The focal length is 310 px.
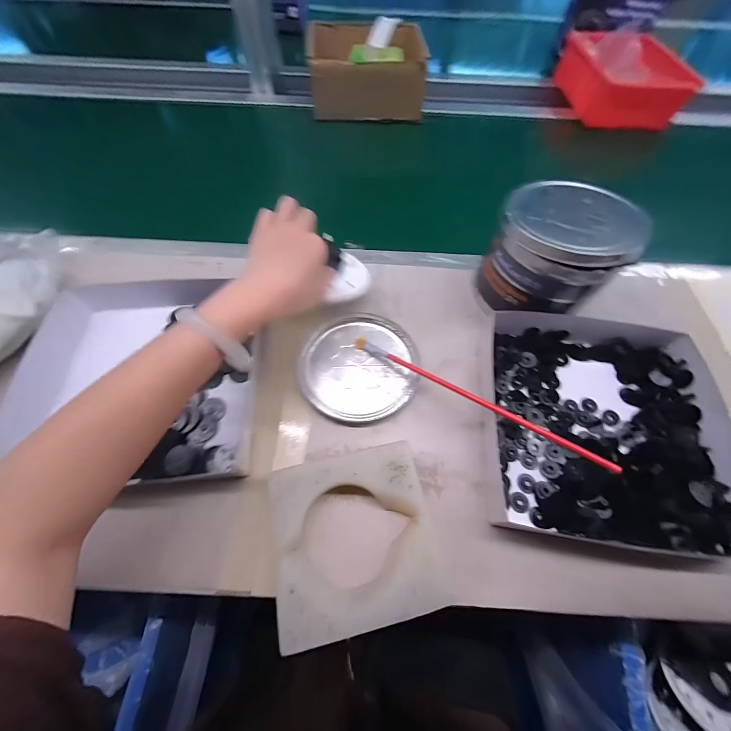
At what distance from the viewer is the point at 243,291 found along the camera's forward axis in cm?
22.5

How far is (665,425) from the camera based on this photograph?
30.2 cm

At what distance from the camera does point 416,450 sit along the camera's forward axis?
296 mm

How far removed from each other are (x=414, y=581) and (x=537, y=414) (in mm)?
193

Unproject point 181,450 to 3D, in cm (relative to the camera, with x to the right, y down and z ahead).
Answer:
(-17.0, 7.8, 28.3)

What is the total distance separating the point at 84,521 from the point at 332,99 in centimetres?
69.2

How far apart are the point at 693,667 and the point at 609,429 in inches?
18.37

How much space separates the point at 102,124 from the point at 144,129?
18.6cm

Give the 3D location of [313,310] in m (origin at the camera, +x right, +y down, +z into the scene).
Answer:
(-0.046, -0.049, 0.272)

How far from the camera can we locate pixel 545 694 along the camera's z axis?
396mm

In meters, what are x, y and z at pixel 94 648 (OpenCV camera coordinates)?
(-0.504, 0.526, 0.571)

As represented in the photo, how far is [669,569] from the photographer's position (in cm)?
25.0

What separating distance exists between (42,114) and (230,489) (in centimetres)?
171.8

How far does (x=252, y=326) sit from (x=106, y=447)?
116 millimetres

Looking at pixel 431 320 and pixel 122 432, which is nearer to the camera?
pixel 122 432

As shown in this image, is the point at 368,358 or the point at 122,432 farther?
the point at 368,358

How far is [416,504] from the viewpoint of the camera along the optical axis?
252 millimetres

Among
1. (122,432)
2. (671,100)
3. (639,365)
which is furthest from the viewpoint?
(671,100)

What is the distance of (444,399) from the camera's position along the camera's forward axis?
0.317 metres

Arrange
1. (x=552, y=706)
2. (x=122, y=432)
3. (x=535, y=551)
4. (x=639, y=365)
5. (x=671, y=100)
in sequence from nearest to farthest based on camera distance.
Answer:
(x=122, y=432), (x=535, y=551), (x=639, y=365), (x=552, y=706), (x=671, y=100)

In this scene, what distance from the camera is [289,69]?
0.653 metres

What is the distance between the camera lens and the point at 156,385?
199 mm

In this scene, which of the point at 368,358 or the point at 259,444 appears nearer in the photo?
the point at 259,444
